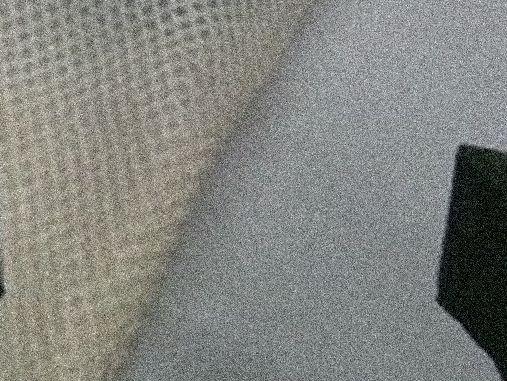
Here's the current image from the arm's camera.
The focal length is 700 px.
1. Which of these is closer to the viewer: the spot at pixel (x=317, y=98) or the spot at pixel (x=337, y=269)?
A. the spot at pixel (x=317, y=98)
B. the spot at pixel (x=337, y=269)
B.
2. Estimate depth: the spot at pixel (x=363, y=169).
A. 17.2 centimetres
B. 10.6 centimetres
A.
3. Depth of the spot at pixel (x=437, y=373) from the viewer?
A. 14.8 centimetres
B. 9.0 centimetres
A.
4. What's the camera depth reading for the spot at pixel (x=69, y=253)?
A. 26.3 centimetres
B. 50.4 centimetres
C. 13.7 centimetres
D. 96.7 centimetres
C.
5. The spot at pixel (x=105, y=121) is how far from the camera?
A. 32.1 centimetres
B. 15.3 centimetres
B.
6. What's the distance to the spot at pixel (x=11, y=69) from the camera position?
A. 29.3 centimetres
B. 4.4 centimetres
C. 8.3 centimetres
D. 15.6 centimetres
D.
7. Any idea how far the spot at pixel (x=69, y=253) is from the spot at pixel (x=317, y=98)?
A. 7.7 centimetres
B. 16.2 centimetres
A.
